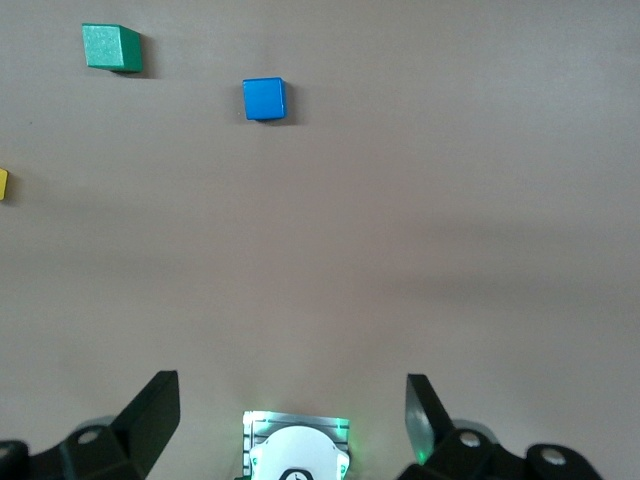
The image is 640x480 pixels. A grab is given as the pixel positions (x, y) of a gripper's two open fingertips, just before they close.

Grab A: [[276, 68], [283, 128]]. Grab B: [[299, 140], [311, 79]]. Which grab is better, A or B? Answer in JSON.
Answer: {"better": "A", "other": "misses"}

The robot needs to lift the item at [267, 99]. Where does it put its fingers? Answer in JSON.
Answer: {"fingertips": [[242, 100], [294, 99]]}

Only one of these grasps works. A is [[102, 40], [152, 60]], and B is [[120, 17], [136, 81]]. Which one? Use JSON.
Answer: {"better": "B", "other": "finger_hits_object"}

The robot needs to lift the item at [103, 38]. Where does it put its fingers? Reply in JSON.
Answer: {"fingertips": [[99, 76], [139, 27]]}

